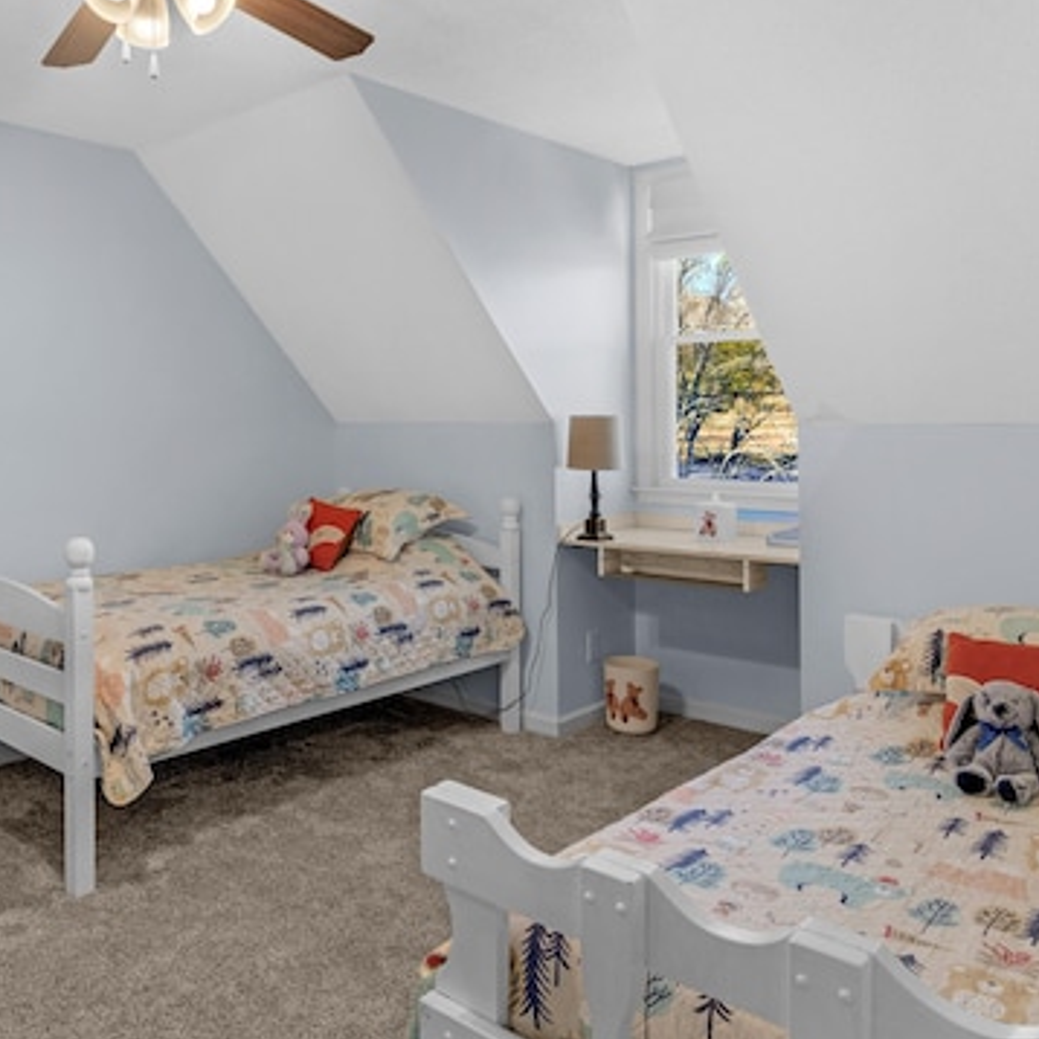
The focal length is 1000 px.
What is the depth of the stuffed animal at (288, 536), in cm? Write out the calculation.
Endpoints: (297, 505), (297, 575)
Physical size ≈ 27.9 cm
Size in the image = 575 - 505 = 70 px
Distance = focal length · physical size / size in the image = 1000 · 27.9 / 70 = 398.6 cm
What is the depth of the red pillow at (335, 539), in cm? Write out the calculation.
Endpoints: (327, 500), (327, 572)
Physical size ≈ 29.0 cm
Size in the image = 572 - 500 = 72 px
Distance = focal length · physical size / size in the image = 1000 · 29.0 / 72 = 402.8 cm
